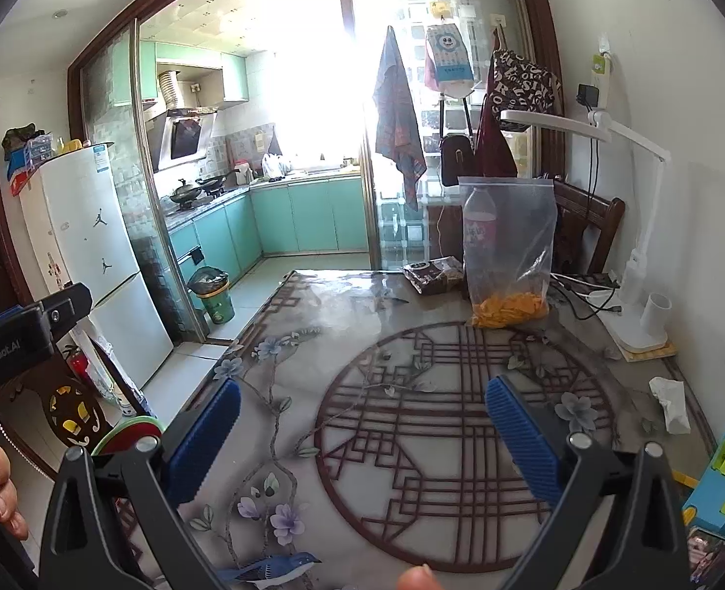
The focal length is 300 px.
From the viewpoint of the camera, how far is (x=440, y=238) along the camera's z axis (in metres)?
1.18

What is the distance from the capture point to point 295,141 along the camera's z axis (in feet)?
9.46

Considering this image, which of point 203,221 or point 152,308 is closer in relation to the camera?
point 152,308

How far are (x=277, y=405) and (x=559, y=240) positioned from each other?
956 millimetres

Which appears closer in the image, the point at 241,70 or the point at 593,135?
the point at 593,135

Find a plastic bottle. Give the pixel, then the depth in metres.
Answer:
(479, 215), 0.476 metres

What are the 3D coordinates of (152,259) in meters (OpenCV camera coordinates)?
(-1.376, -0.226, 1.618)

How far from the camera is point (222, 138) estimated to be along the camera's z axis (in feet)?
9.47

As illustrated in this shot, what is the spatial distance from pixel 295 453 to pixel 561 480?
1.162 ft

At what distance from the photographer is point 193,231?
201.5 cm

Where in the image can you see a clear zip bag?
(510, 259)

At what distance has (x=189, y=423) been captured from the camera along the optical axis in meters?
0.08

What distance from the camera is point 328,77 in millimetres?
2462

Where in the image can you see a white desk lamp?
(636, 289)

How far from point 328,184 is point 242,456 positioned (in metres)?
2.53

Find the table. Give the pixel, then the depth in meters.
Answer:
(287, 426), 0.385 meters

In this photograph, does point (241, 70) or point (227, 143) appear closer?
point (241, 70)

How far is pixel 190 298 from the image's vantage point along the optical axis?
5.750 feet

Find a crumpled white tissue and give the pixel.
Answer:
(672, 401)

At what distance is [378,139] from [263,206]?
2.05 metres

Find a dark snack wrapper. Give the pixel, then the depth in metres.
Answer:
(435, 274), 0.652 metres

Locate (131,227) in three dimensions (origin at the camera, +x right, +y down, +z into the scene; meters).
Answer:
(-1.539, -0.440, 1.536)

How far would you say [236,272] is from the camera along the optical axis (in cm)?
261.1
